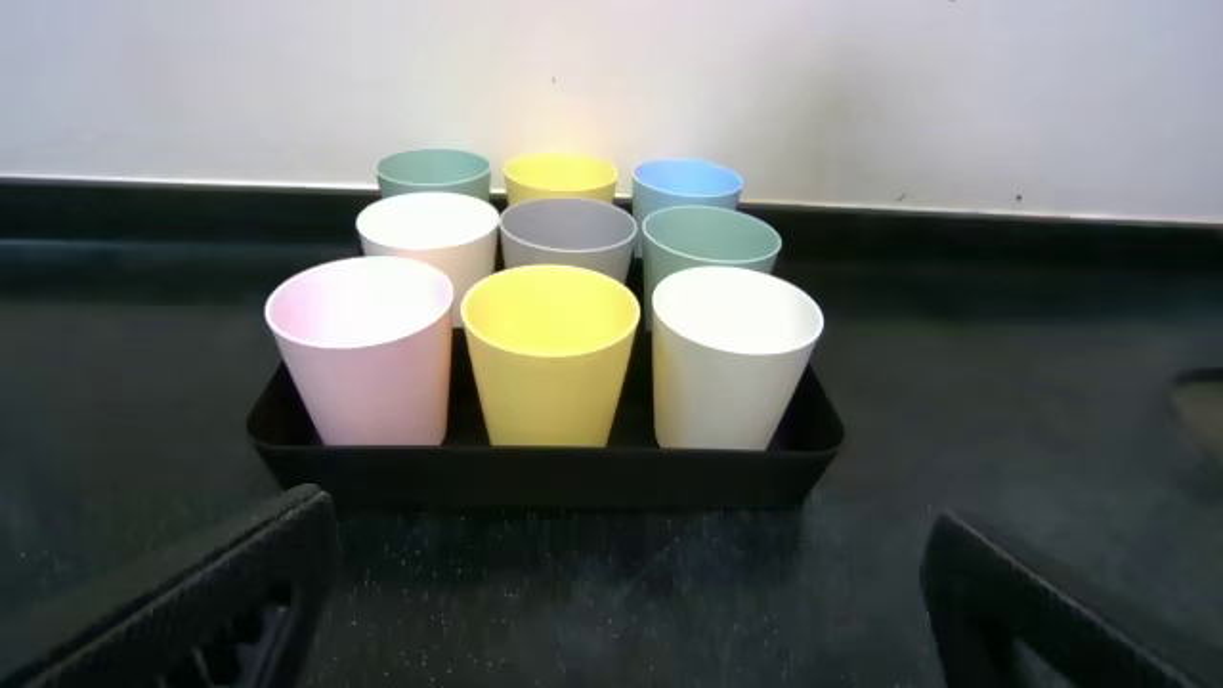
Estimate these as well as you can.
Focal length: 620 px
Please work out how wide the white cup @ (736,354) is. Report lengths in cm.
6.5 cm
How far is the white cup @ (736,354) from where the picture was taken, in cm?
24.5 cm
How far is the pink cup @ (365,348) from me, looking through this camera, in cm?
23.8 cm
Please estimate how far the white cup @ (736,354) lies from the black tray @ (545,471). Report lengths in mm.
95 mm
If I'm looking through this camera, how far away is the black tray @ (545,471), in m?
0.266 m
